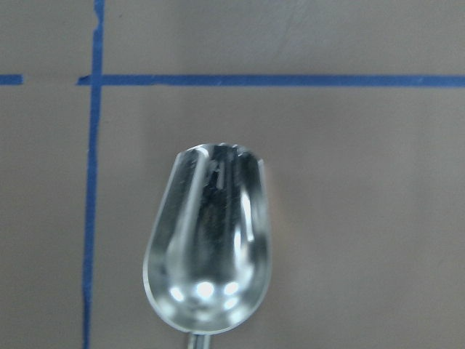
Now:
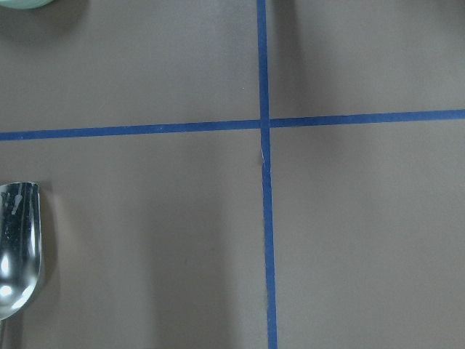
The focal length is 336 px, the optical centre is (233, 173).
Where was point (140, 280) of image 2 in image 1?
[375, 281]
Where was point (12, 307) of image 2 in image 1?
[221, 311]
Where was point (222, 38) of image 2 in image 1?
out of view
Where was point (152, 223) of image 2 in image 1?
[397, 209]
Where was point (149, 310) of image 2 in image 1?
[385, 320]
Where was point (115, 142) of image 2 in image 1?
[349, 98]
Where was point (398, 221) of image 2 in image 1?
out of view
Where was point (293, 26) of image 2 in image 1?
out of view
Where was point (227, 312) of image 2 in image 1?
out of view
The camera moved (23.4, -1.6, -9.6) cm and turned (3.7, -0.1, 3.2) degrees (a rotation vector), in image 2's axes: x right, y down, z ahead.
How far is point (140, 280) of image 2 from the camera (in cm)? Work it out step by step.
In image 1: (375, 281)
Lens distortion: small
Without the rotation = (375, 281) rotated by (-3.7, 0.1, -3.2) degrees = (385, 297)
Shift in x = 385 - 140 = 245 px
Pixels from centre = 385 - 233 = 152 px
Depth = (focal length · move right - pixels from centre · move ahead) / shift = (336 · 23.4 - 152 · (-9.6)) / 245 = (7862.4 - (-1459.2)) / 245 = 9321.6 / 245 = 38.0 cm
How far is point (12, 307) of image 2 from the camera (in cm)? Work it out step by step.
In image 1: (221, 311)
Lens distortion: small
Without the rotation = (221, 311) rotated by (-3.7, 0.1, -3.2) degrees = (230, 338)
Shift in x = 230 - 12 = 218 px
Pixels from centre = 230 - 233 = -3 px
Depth = (focal length · move right - pixels from centre · move ahead) / shift = (336 · 23.4 - (-3) · (-9.6)) / 218 = (7862.4 - 28.8) / 218 = 7833.6 / 218 = 35.9 cm
